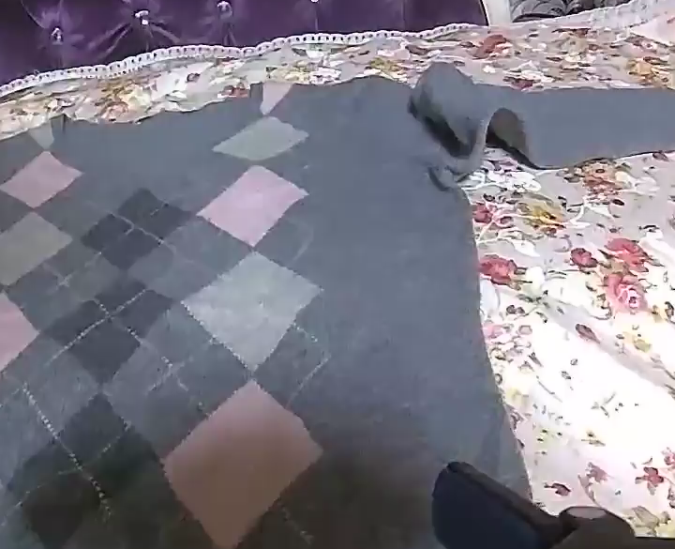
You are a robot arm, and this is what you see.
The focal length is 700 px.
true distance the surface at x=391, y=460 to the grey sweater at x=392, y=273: 11.4 cm.
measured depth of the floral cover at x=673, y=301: 34.8 cm.
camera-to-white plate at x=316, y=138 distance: Not in the image.
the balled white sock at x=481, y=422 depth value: Balled white sock not found.
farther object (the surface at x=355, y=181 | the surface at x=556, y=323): The surface at x=355, y=181.
